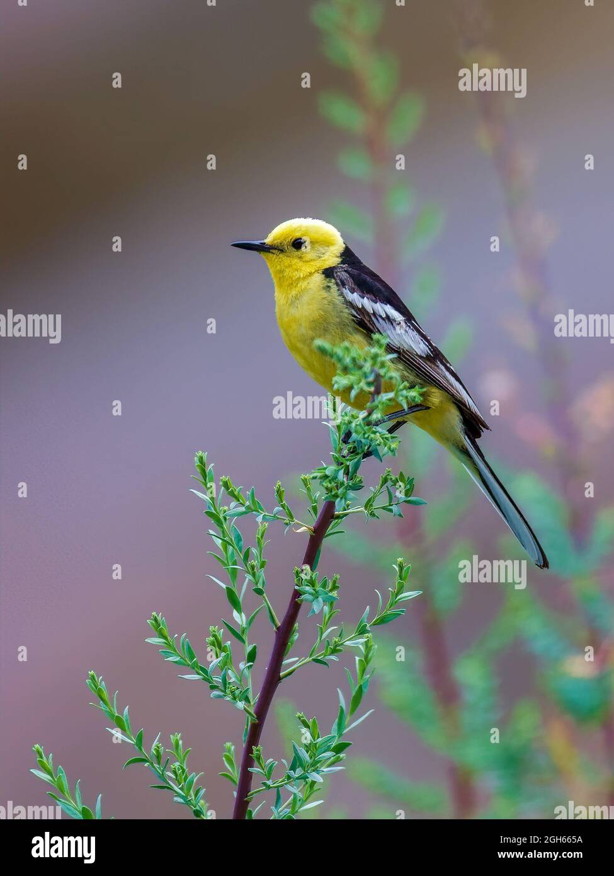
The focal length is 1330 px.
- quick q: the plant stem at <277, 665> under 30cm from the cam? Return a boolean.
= False
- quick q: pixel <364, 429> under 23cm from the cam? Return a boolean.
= False
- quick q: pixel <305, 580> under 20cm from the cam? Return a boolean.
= False
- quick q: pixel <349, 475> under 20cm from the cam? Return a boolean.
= False
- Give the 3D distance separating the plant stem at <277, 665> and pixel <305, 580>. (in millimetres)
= 31
